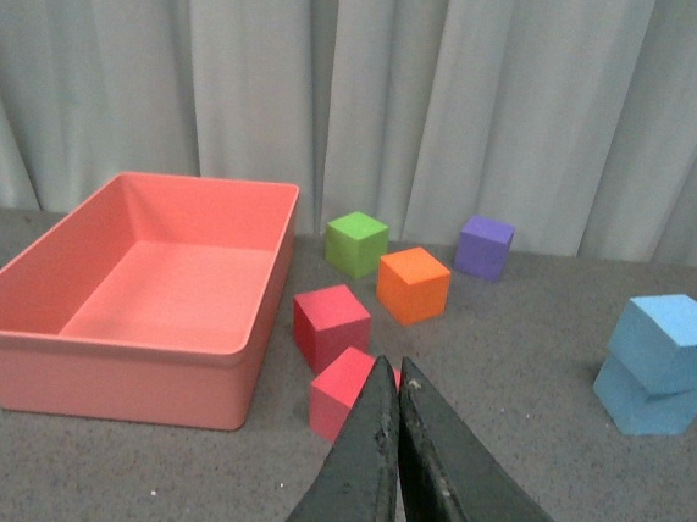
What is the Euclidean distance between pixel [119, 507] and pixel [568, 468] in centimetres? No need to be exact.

36

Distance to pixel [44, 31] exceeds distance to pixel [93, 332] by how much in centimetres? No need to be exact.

13

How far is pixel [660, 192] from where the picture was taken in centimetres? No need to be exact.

67

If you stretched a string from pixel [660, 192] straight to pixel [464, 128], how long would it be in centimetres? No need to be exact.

29

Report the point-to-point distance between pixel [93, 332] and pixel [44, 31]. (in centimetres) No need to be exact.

43

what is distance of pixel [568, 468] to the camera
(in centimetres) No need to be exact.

41

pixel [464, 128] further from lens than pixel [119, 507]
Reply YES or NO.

YES.

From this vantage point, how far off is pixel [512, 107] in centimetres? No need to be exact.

65

